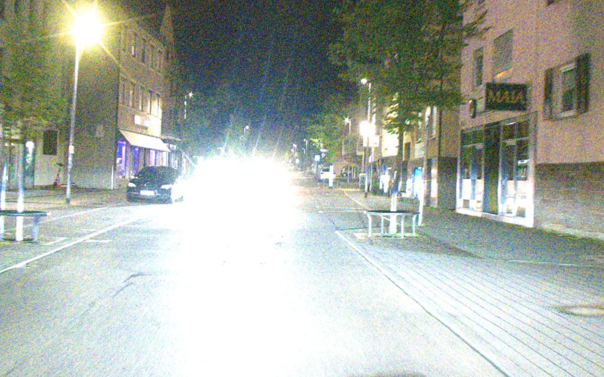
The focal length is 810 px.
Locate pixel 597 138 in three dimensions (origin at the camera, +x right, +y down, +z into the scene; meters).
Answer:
(6.54, -1.07, 17.89)

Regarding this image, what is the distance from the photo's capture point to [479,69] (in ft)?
94.0

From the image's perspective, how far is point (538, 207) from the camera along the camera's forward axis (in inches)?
846

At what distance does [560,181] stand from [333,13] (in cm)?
702

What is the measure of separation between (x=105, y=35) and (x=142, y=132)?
7521 millimetres

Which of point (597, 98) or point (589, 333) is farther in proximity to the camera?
point (597, 98)

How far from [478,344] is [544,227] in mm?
14459

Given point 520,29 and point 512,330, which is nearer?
point 512,330

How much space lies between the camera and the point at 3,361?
6.45 meters

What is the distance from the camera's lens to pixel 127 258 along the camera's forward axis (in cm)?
1393

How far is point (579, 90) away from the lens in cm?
1868

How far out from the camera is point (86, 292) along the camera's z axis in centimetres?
1004

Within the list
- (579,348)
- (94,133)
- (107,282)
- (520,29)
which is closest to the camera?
(579,348)

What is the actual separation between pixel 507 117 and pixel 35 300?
58.9 ft

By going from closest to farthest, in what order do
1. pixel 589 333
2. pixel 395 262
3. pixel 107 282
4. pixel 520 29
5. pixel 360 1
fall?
pixel 589 333
pixel 107 282
pixel 395 262
pixel 360 1
pixel 520 29

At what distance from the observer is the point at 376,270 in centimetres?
1301

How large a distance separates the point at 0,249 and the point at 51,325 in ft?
22.2

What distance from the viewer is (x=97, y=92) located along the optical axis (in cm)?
4357

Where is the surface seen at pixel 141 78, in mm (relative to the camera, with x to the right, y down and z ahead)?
(-9726, -6371, 48686)

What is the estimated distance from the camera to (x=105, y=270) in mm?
12152

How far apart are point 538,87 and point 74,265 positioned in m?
14.0

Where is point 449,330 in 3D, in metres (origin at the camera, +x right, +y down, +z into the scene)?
(1.47, 1.36, 8.13)
